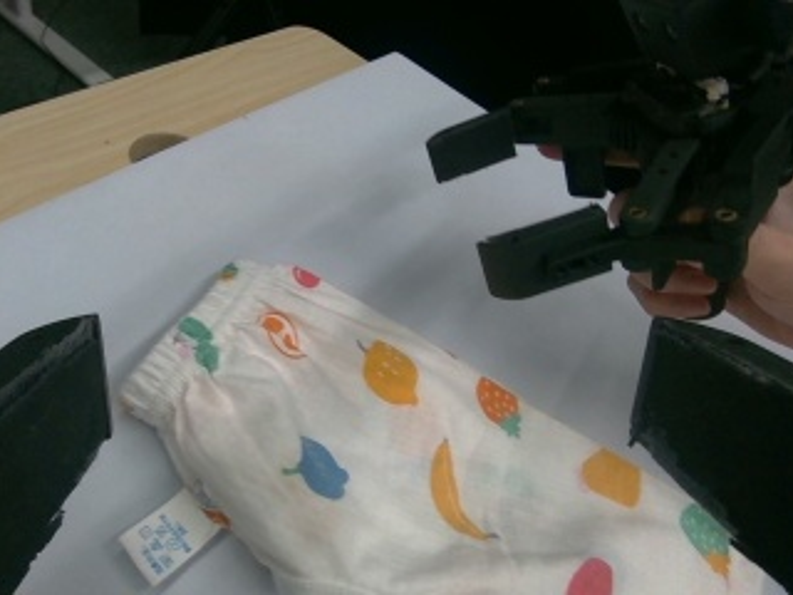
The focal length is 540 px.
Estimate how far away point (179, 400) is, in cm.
19.8
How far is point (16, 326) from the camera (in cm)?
22.8
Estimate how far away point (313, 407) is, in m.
0.219
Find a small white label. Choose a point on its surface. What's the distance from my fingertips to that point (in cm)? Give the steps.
Where the fingertips would meet: pixel (368, 333), depth ≈ 11.4 cm
Small white label: pixel (169, 544), depth ≈ 18.9 cm
Ahead = object depth - fingertip depth = 18.9 - 11.4 = 7.5 cm
Right of the fingertips ≈ -6.3 cm
Down from the fingertips ≈ 7.9 cm
Straight-line distance = √(ahead² + right² + down²) = √(7.5² + (-6.3)² + 7.9²) = 12.6 cm
